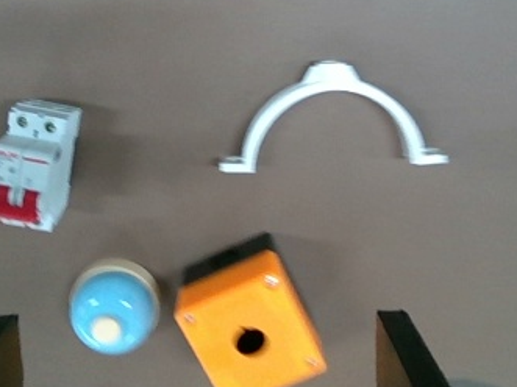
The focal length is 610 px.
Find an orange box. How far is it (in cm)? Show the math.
Pixel: (246, 326)
Edge pixels: (194, 349), (299, 298)
Size in the image = √((299 - 194)² + (349 - 298)²) = 117 px
Real size ≈ 7.6 cm
Distance from the camera = focal length · real size / size in the image = 610 · 7.6 / 117 = 39.6 cm
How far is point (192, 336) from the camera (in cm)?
38.8
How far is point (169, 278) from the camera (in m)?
0.45
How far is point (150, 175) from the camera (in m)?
0.43
